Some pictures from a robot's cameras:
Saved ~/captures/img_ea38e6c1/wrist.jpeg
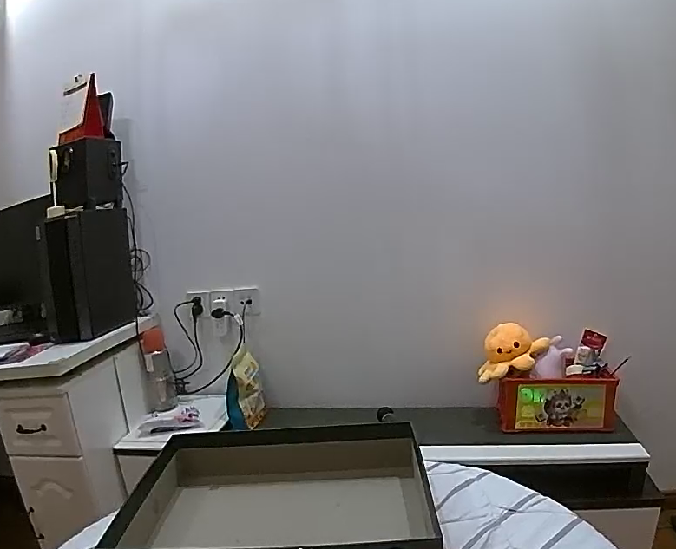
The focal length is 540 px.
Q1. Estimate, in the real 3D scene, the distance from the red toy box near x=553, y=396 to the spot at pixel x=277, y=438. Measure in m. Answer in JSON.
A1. {"estimate_m": 1.00}

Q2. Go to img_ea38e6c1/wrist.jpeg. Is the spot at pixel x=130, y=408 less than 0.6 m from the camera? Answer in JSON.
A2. {"estimate": false}

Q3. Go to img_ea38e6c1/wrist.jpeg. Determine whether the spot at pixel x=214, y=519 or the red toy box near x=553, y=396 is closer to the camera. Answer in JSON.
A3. {"estimate": "spot at pixel x=214, y=519"}

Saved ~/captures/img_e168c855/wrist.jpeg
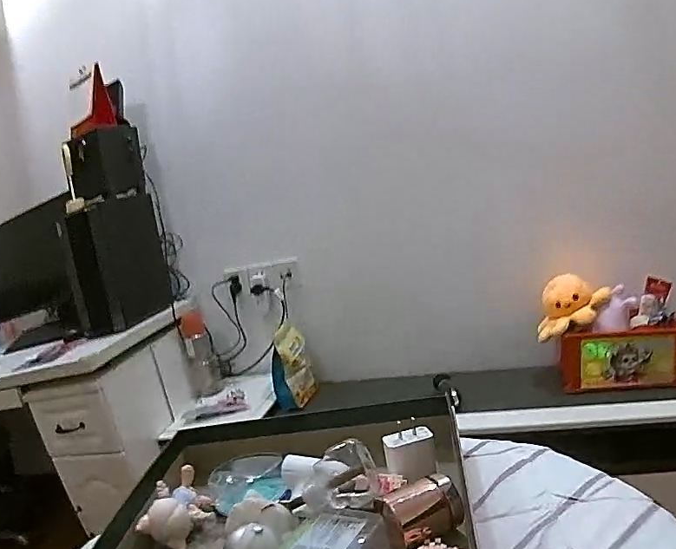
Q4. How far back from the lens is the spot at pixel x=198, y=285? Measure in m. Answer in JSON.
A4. {"estimate_m": 1.70}

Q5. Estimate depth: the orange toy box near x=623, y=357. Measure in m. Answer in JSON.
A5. {"estimate_m": 1.18}

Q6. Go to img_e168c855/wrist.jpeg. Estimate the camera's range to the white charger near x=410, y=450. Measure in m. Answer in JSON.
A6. {"estimate_m": 0.41}

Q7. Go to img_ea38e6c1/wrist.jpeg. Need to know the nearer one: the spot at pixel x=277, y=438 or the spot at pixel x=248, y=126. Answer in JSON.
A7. {"estimate": "spot at pixel x=277, y=438"}

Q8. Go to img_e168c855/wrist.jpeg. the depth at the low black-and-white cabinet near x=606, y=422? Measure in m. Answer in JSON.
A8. {"estimate_m": 1.06}

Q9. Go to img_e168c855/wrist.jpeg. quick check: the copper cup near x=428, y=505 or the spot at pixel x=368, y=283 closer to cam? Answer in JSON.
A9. {"estimate": "copper cup near x=428, y=505"}

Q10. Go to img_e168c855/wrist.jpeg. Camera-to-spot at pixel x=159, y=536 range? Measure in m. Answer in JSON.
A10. {"estimate_m": 0.39}

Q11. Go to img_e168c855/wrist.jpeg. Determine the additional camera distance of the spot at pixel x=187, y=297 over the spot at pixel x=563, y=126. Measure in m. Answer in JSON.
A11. {"estimate_m": 0.37}

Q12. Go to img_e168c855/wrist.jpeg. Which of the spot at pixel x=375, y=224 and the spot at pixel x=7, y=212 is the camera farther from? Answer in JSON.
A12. {"estimate": "spot at pixel x=7, y=212"}

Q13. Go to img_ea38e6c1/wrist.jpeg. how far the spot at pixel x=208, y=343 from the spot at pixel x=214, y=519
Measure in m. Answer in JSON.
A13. {"estimate_m": 1.25}

